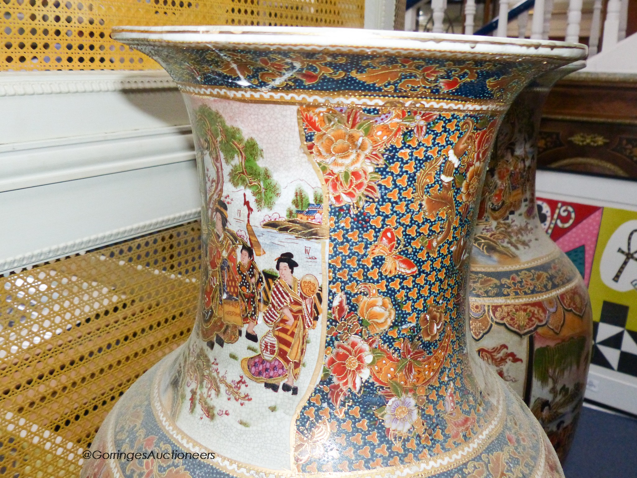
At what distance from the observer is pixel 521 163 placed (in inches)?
50.2

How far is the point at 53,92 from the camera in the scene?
94cm

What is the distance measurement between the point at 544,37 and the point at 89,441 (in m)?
2.56

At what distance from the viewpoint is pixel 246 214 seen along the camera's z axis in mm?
670

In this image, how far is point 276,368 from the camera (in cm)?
68

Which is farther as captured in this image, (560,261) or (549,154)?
(549,154)

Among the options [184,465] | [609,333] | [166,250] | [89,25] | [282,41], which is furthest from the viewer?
[609,333]

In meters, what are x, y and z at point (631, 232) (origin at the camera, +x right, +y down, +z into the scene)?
(1.19, -0.02, 2.24)

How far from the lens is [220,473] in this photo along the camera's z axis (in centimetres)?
66

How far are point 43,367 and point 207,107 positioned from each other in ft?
2.10

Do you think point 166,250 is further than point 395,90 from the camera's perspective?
Yes

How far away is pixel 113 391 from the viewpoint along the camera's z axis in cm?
117

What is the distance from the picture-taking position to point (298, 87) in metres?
0.59

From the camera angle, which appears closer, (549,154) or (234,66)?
(234,66)

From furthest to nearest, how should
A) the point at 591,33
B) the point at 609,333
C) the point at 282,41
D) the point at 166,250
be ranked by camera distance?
the point at 591,33 > the point at 609,333 > the point at 166,250 > the point at 282,41

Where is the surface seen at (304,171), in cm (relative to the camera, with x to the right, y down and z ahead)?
(-2, -7, 63)

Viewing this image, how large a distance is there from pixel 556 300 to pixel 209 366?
2.77 ft

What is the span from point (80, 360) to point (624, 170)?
199cm

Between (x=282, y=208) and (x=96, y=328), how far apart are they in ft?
2.10

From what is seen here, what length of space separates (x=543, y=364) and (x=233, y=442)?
815 millimetres

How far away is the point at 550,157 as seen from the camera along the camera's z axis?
7.77 feet

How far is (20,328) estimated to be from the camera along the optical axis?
0.99 m

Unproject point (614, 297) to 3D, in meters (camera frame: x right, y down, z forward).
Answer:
(1.15, 0.23, 2.30)
